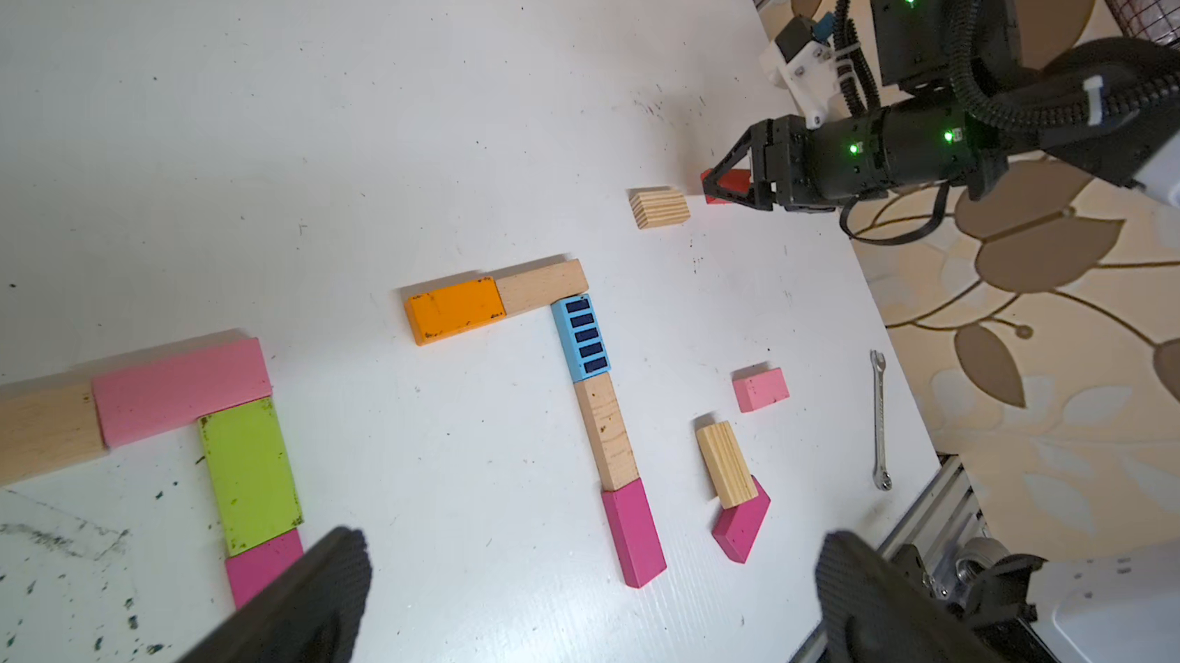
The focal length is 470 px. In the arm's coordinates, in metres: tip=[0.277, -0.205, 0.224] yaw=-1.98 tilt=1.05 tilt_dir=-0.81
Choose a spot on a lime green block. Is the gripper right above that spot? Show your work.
Lime green block: pixel (250, 473)
Going straight down, the gripper lands at: (380, 540)
Gap right in the image ≈ -0.065 m
Gap up in the image ≈ 0.027 m
Image right, in the arm's axes = (cos(yaw), sin(yaw)) = (cos(-1.98), sin(-1.98)) = (-0.398, -0.917)
Image up, in the arm's axes = (-sin(yaw), cos(yaw)) = (0.917, -0.398)
Move = gap right * image right + gap up * image up = -0.065 * (-0.398, -0.917) + 0.027 * (0.917, -0.398) = (0.051, 0.049) m
Target = tip + move = (0.277, -0.205) + (0.051, 0.049) = (0.328, -0.156) m
Length of the move = sqrt(0.051^2 + 0.049^2) = 0.071 m
Lined up (within 0.02 m)? 0.071 >= 0.02, so no
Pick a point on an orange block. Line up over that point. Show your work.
Orange block: pixel (452, 308)
Going straight down, the gripper lands at: (380, 540)
Gap right in the image ≈ 0.016 m
Gap up in the image ≈ 0.122 m
Image right, in the arm's axes = (cos(yaw), sin(yaw)) = (cos(-1.98), sin(-1.98)) = (-0.398, -0.917)
Image up, in the arm's axes = (-sin(yaw), cos(yaw)) = (0.917, -0.398)
Move = gap right * image right + gap up * image up = 0.016 * (-0.398, -0.917) + 0.122 * (0.917, -0.398) = (0.106, -0.063) m
Target = tip + move = (0.277, -0.205) + (0.106, -0.063) = (0.383, -0.268) m
Length of the move = sqrt(0.106^2 + (-0.063)^2) = 0.123 m
Lined up to begin with (within 0.02 m)? 0.123 >= 0.02, so no
